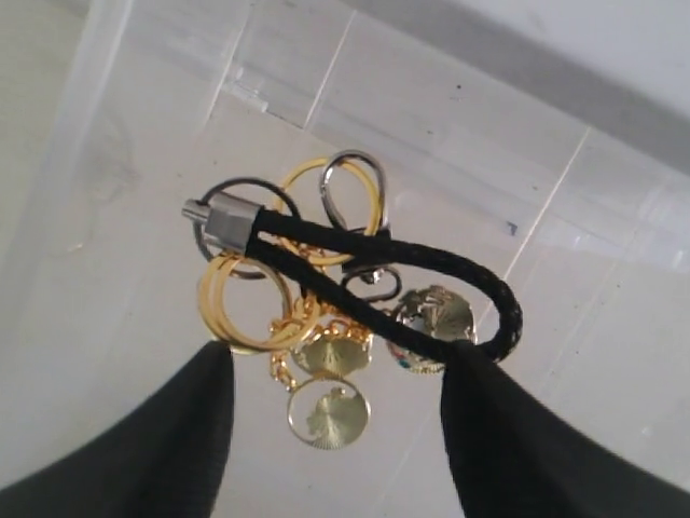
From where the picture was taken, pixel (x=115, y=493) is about 6.3 centimeters away.
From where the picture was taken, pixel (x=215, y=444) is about 10.1 centimeters away.
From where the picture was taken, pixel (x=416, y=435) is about 30.9 centimeters away.
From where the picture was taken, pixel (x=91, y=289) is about 31.1 centimeters away.
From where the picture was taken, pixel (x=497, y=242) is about 30.1 centimeters away.
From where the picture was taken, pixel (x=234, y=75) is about 30.1 centimeters away.
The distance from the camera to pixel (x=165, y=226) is 30.7 centimeters.
